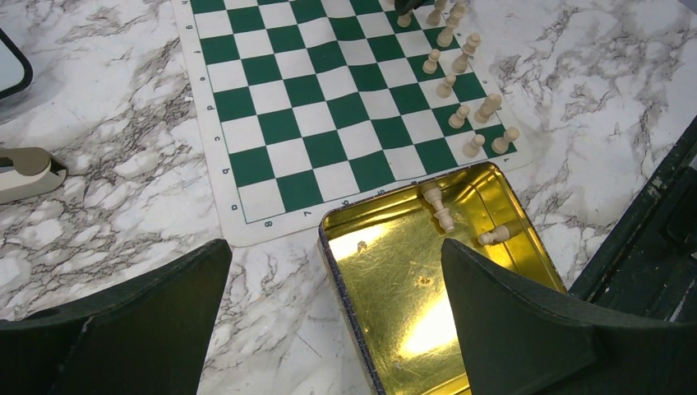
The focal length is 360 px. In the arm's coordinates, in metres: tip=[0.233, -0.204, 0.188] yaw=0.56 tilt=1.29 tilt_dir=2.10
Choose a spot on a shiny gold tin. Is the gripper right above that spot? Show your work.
Shiny gold tin: pixel (383, 236)
Spot straight below the gripper: (318, 304)
Offset right in the image ≈ 0.058 m
Offset up in the image ≈ 0.062 m
Image right, in the arm's axes = (cos(yaw), sin(yaw)) = (cos(0.56), sin(0.56)) = (0.847, 0.531)
Image up, in the arm's axes = (-sin(yaw), cos(yaw)) = (-0.531, 0.847)
Move = offset right * image right + offset up * image up = 0.058 * (0.847, 0.531) + 0.062 * (-0.531, 0.847) = (0.016, 0.083) m
New position = tip + move = (0.233, -0.204) + (0.016, 0.083) = (0.249, -0.121) m
Length of the move = sqrt(0.016^2 + 0.083^2) = 0.085 m
Lined up (within 0.02 m)? 0.085 >= 0.02, so no
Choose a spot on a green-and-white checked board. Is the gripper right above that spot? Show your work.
Green-and-white checked board: pixel (323, 110)
Spot straight below the gripper: (318, 304)
Offset right in the image ≈ -0.002 m
Offset up in the image ≈ 0.197 m
Image right, in the arm's axes = (cos(yaw), sin(yaw)) = (cos(0.56), sin(0.56)) = (0.847, 0.531)
Image up, in the arm's axes = (-sin(yaw), cos(yaw)) = (-0.531, 0.847)
Move = offset right * image right + offset up * image up = -0.002 * (0.847, 0.531) + 0.197 * (-0.531, 0.847) = (-0.106, 0.166) m
New position = tip + move = (0.233, -0.204) + (-0.106, 0.166) = (0.127, -0.038) m
Length of the move = sqrt((-0.106)^2 + 0.166^2) = 0.197 m
Lined up (within 0.02 m)? 0.197 >= 0.02, so no
